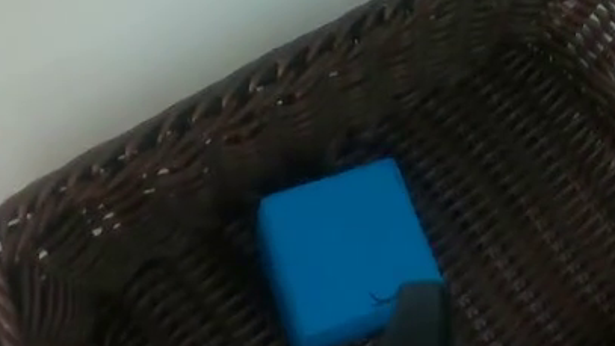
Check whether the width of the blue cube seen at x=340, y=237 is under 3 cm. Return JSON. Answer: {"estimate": false}
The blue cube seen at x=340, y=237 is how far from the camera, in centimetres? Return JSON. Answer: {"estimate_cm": 31.3}
